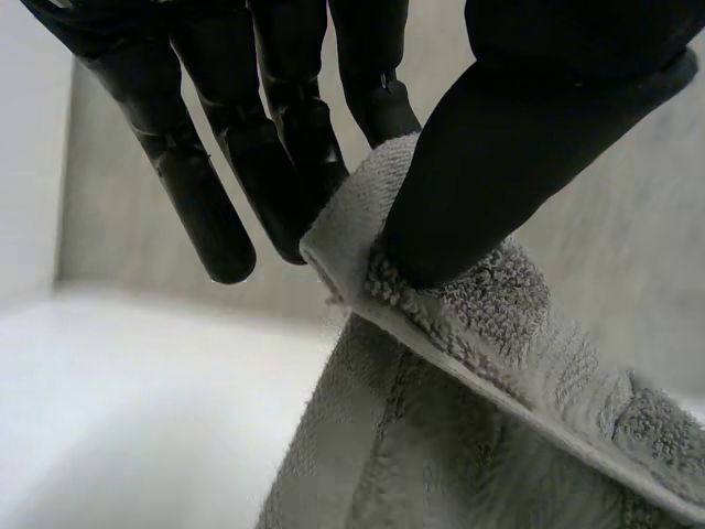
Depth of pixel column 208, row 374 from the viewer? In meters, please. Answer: 0.429 meters
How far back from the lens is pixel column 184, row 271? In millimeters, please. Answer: 603 millimeters
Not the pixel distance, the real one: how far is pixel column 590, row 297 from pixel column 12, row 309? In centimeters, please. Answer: 75.2 centimeters
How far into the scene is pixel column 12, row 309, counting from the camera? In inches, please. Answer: 18.8 inches
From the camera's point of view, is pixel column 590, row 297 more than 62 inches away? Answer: No
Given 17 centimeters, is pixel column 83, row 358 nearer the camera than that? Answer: No
